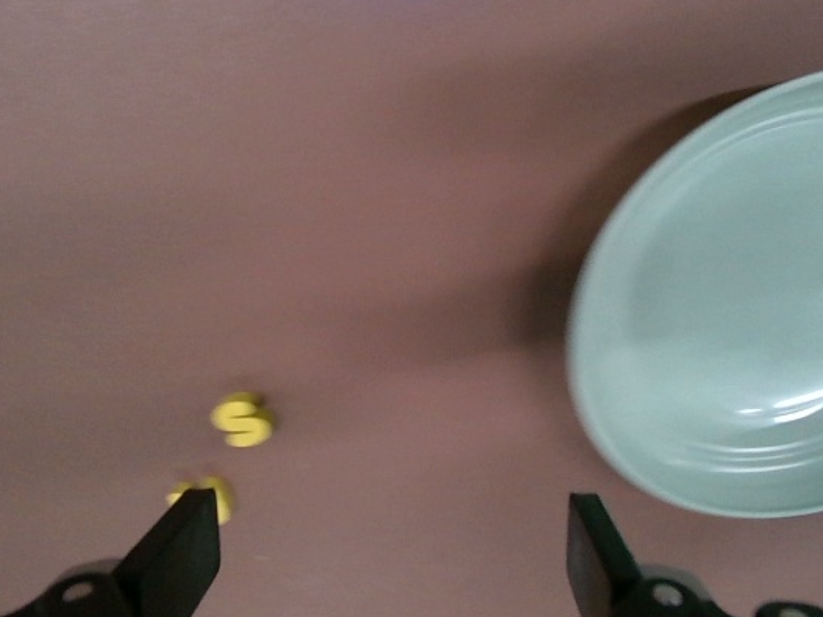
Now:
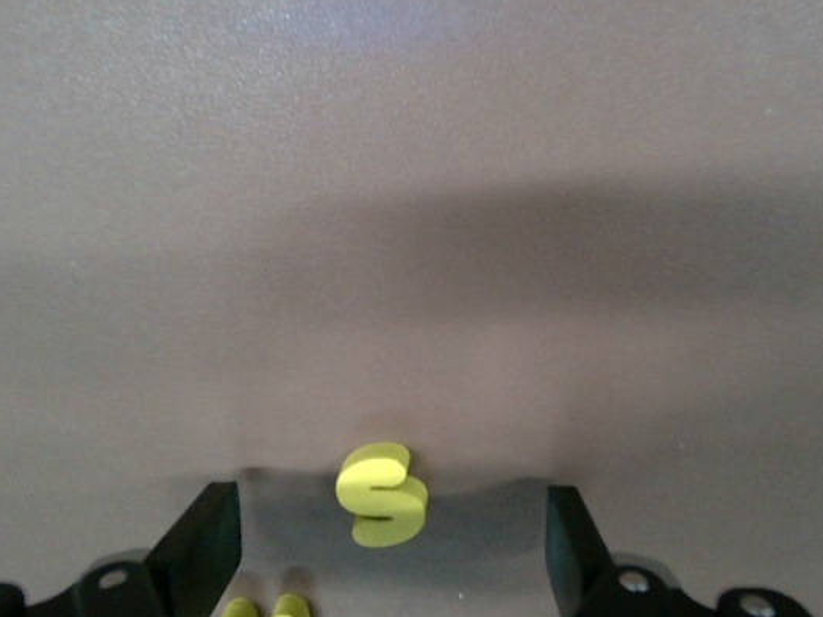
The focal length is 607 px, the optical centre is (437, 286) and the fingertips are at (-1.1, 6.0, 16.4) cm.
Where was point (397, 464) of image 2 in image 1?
[249, 403]
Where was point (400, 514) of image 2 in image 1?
[256, 429]
